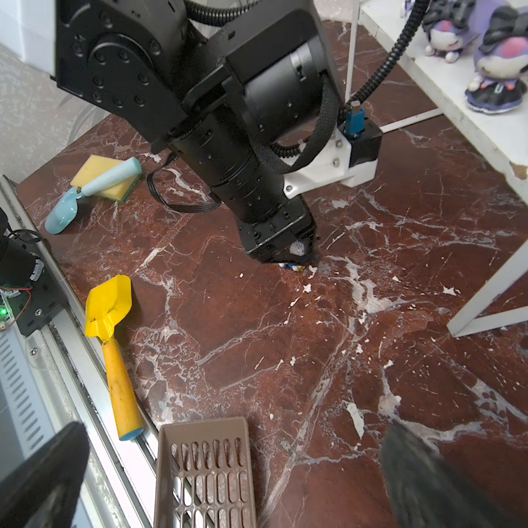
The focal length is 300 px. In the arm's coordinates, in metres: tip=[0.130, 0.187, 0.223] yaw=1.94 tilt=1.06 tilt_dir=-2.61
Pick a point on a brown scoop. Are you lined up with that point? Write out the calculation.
Brown scoop: pixel (207, 471)
Going straight down, the gripper lands at: (290, 456)
Error right in the image ≈ -0.078 m
Error up in the image ≈ -0.011 m
Image right, in the arm's axes = (cos(yaw), sin(yaw)) = (cos(1.94), sin(1.94)) = (-0.361, 0.933)
Image up, in the arm's axes = (-sin(yaw), cos(yaw)) = (-0.933, -0.361)
Move = error right × image right + error up × image up = -0.078 × (-0.361, 0.933) + (-0.011) × (-0.933, -0.361) = (0.038, -0.069) m
Target = tip + move = (0.130, 0.187) + (0.038, -0.069) = (0.168, 0.118) m
Length of the move = √(0.038² + (-0.069)²) = 0.079 m
Lined up (within 0.02 m)? 0.079 ≥ 0.02, so no
